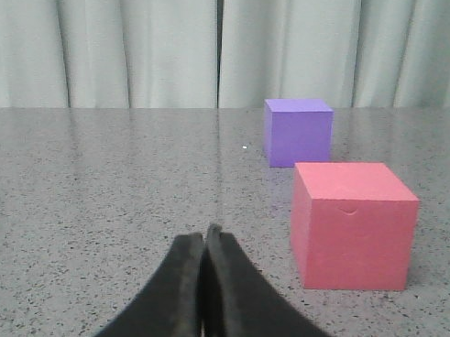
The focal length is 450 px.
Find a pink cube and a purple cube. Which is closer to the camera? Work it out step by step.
Pink cube: at (354, 211), depth ≈ 25.6 cm
Purple cube: at (297, 124), depth ≈ 45.1 cm
Depths: 25.6 < 45.1
Closer to the camera: pink cube
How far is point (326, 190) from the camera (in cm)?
26.5
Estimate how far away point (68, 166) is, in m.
0.485
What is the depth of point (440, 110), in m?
0.690
